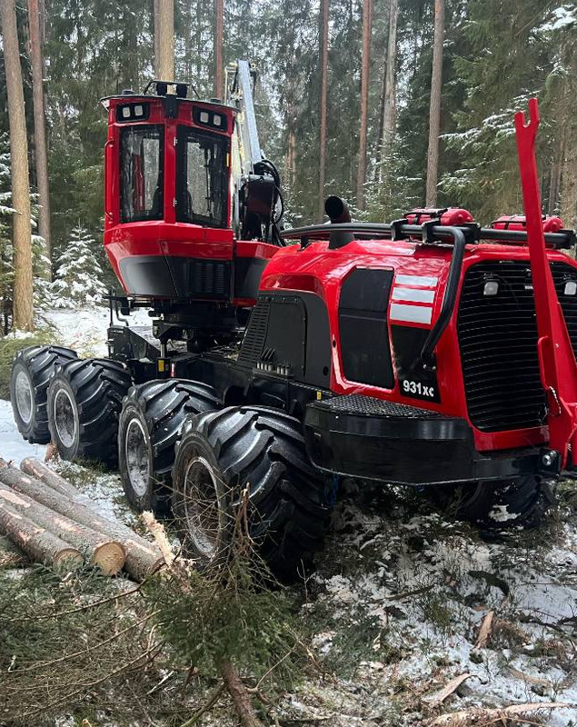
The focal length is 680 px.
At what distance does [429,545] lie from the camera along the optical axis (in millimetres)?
4548

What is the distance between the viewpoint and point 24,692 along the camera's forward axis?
2.75 m

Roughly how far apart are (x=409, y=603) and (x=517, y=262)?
2.10 metres

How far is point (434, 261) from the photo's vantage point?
3.88 meters

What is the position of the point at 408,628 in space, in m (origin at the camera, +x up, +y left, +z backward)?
(-1.48, -0.67, -3.76)

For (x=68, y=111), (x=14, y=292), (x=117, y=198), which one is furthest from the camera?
(x=68, y=111)

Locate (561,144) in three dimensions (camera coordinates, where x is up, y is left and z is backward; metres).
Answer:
(3.83, -4.77, -11.86)

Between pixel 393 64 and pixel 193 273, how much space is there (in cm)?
1872

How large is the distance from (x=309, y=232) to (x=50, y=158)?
18.2m

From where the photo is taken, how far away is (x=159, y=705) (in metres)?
2.98

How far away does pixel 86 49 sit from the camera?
66.0 ft

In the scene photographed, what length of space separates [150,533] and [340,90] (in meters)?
22.5

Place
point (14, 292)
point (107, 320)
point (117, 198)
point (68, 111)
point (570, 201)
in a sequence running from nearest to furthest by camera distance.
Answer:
point (117, 198) < point (570, 201) < point (14, 292) < point (107, 320) < point (68, 111)

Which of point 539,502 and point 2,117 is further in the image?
point 2,117

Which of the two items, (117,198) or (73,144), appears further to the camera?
(73,144)

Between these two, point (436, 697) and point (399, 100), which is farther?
point (399, 100)

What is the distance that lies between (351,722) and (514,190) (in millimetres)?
11932

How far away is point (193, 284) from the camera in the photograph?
6803 millimetres

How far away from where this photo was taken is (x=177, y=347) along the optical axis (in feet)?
23.9

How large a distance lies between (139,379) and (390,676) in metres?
5.13

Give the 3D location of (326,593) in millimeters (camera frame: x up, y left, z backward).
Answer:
(-1412, -234, -4131)

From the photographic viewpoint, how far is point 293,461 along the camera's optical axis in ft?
13.1

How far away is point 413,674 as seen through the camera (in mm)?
3373
